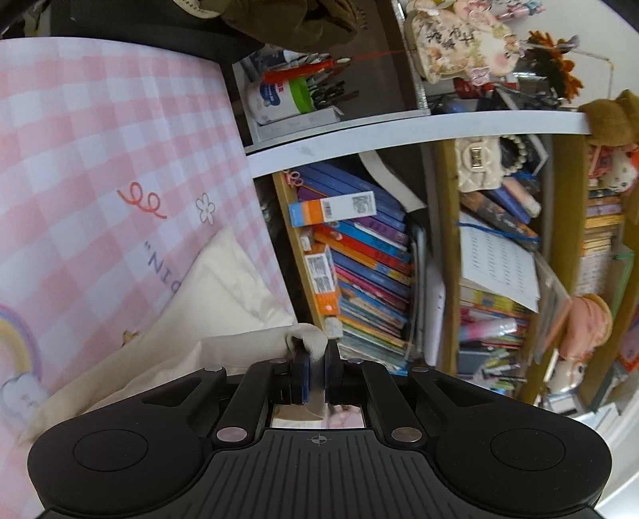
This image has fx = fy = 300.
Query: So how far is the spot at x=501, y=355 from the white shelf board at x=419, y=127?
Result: ~56.3 cm.
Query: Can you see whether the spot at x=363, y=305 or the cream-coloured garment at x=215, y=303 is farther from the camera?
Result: The spot at x=363, y=305.
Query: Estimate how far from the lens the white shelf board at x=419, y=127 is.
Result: ~38.3 cm.
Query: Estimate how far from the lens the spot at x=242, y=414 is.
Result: ~6.7 cm.
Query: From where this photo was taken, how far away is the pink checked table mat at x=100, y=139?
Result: ~17.2 cm.
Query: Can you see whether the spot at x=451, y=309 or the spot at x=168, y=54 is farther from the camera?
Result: The spot at x=451, y=309.
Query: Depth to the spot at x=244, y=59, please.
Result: ~42.2 cm.
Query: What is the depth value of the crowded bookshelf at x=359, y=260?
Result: ~60.5 cm.
